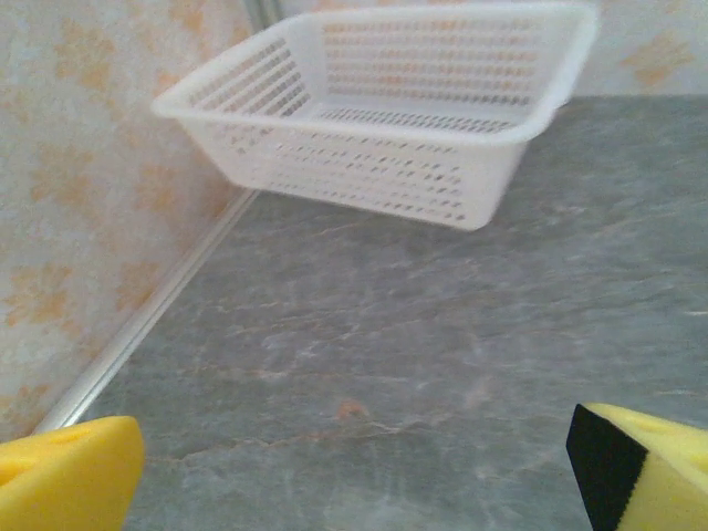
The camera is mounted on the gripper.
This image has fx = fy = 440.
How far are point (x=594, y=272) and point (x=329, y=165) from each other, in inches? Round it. 8 in.
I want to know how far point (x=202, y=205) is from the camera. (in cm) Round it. 49 cm.
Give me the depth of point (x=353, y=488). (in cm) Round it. 22 cm.
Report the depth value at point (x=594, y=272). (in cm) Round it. 30 cm.
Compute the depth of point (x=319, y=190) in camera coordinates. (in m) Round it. 0.39 m.
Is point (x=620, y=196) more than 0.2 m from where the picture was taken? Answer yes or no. Yes.
